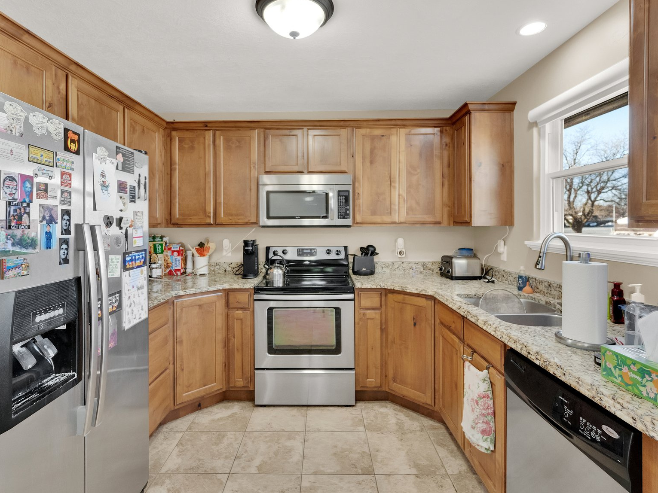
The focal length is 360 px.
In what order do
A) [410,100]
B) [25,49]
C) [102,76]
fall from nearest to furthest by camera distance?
[25,49], [102,76], [410,100]

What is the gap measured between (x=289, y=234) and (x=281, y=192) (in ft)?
1.63

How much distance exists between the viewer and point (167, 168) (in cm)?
315

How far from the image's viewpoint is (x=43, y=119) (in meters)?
1.11

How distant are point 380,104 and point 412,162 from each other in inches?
23.1

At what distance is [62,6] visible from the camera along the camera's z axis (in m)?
1.62

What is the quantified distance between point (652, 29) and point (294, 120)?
2421 mm

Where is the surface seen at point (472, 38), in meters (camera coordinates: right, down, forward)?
(0.81, -1.18, 2.05)

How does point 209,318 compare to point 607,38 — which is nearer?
point 607,38

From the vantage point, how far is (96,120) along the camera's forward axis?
225 cm

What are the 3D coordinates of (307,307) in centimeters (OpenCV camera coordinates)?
(-17, 47, 276)

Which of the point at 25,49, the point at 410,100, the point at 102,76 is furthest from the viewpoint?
the point at 410,100

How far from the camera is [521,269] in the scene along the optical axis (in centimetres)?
264

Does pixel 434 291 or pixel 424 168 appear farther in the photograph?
pixel 424 168

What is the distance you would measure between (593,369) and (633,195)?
1.97 feet

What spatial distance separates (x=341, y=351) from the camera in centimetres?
279

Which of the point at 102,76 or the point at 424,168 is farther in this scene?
the point at 424,168

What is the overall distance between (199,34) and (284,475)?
248 centimetres

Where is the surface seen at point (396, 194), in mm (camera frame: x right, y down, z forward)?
(595, -467, 3216)

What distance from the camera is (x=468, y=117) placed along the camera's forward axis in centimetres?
279

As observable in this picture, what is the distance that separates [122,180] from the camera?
1.55 metres

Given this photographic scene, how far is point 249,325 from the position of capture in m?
2.82

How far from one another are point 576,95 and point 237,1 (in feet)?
6.05
